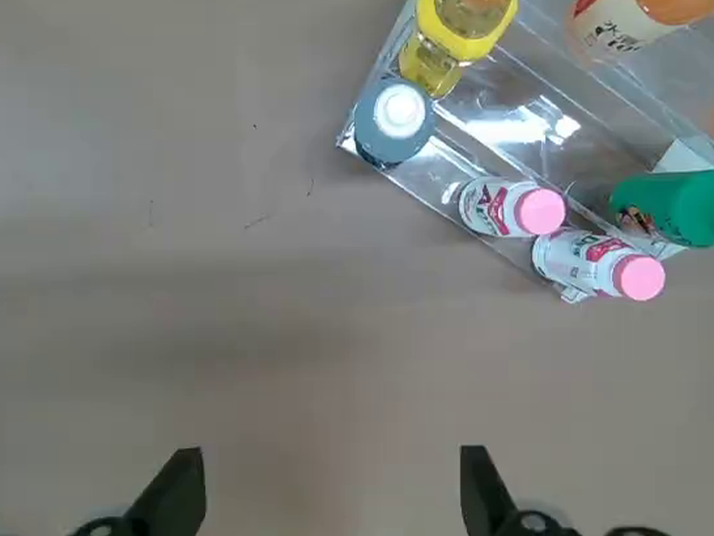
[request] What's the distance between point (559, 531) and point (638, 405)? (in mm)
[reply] 673 mm.
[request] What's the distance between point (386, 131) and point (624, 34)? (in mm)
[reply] 177 mm.
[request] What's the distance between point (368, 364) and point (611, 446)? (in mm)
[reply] 351 mm.
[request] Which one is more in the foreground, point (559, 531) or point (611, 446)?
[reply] Point (559, 531).
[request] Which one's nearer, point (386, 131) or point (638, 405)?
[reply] Point (386, 131).
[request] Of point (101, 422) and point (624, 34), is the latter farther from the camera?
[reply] No.
